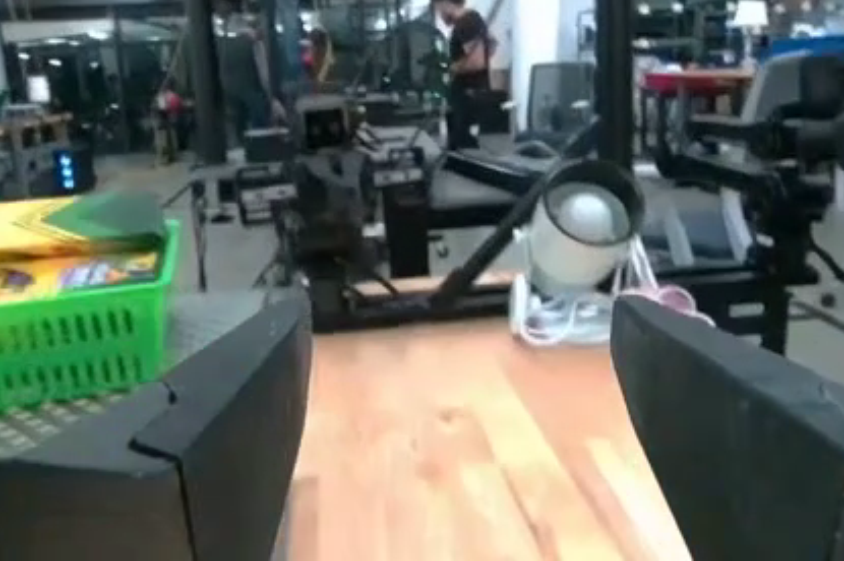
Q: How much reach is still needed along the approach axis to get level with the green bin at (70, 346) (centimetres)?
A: 17.2 cm
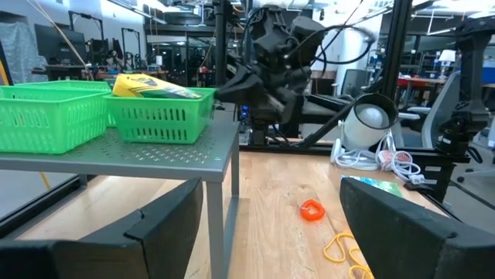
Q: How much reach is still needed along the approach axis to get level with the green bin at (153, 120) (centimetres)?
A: 19.0 cm
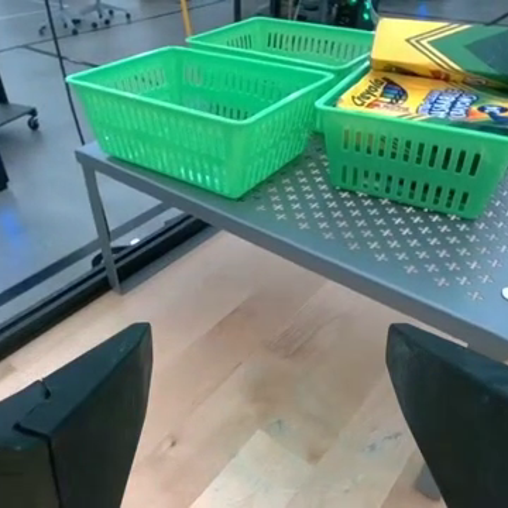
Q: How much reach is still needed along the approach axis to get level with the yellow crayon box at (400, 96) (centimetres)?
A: 21.4 cm
